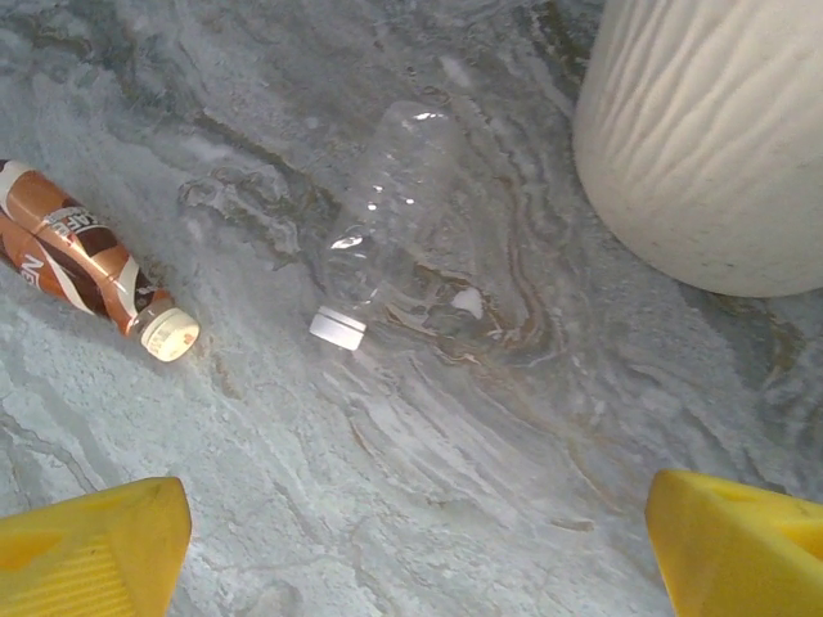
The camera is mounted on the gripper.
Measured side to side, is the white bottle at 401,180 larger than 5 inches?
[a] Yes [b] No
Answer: [b] No
